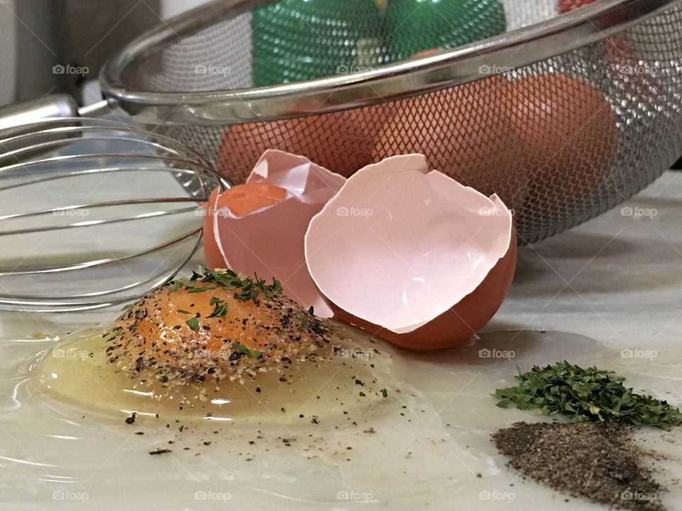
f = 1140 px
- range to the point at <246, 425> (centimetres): 22.4
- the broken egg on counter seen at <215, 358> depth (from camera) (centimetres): 23.4
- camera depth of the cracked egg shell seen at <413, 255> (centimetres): 26.9
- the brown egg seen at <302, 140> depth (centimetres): 30.2
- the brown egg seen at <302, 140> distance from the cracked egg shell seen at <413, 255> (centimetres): 5.3
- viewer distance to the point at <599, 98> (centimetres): 30.3
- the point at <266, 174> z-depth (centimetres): 28.4
